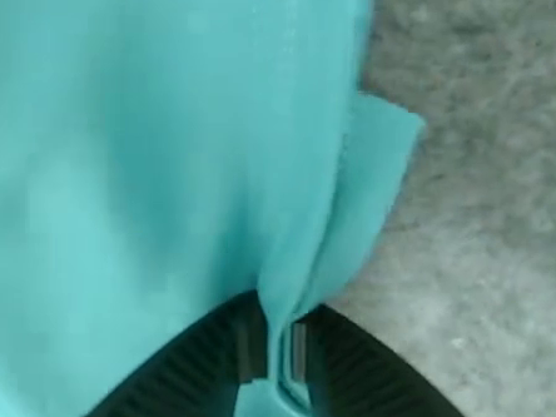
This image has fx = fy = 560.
which is deeper the surface at (68, 55) or the surface at (366, 303)

the surface at (366, 303)

What is the depth value of the surface at (117, 117)?

4.6 in

From the camera, how far is the surface at (125, 40)?

4.4 in

Compute the depth of the surface at (263, 339) in camera coordinates.

4.8 in

